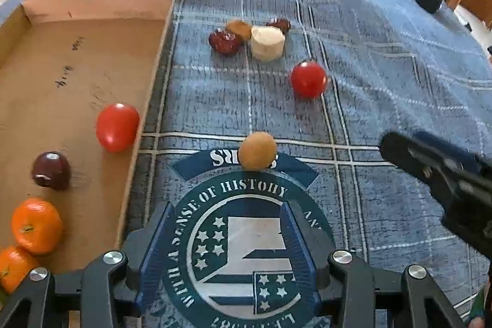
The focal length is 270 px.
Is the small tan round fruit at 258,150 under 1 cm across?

No.

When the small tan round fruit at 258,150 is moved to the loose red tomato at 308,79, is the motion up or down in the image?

Up.

